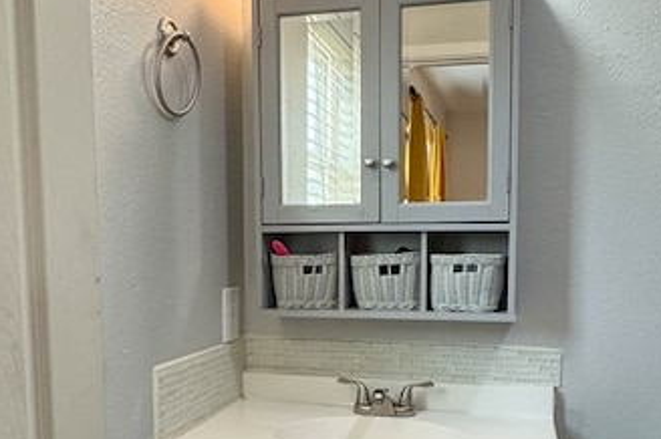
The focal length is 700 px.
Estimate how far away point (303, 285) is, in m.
1.66
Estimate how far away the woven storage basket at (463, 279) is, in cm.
156.9
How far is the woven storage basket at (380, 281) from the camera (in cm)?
162.2
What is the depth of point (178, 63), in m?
1.38
